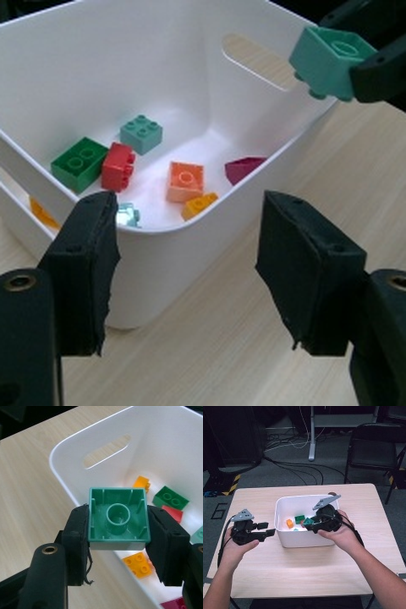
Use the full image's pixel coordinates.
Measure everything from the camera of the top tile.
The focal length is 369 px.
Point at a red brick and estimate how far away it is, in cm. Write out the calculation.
Position in the image: (117, 166)
Edges: (103, 164), (132, 171)
Size in the image = √((132 − 103)² + (171 − 164)²) = 30 px
True size ≈ 2.6 cm
Distance from the camera = focal length × true size / size in the image = 369 × 2.6 / 30 = 32.0 cm
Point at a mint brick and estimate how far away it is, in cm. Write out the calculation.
Position in the image: (140, 133)
Edges: (128, 121), (153, 146)
Size in the image = √((153 − 128)² + (146 − 121)²) = 35 px
True size ≈ 3.5 cm
Distance from the camera = focal length × true size / size in the image = 369 × 3.5 / 35 = 36.9 cm
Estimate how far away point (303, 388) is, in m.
0.265
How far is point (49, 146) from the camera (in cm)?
32.3
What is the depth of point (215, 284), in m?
0.305
